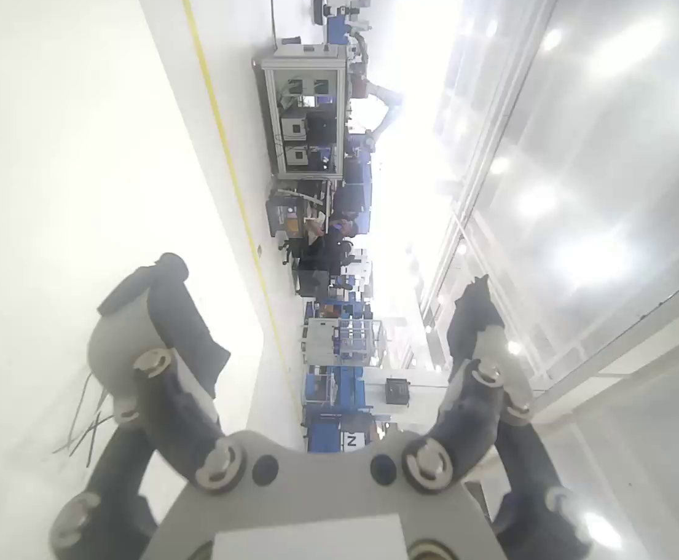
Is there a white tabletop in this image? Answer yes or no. yes
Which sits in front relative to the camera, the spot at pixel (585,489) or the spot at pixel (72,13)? Should be the spot at pixel (72,13).
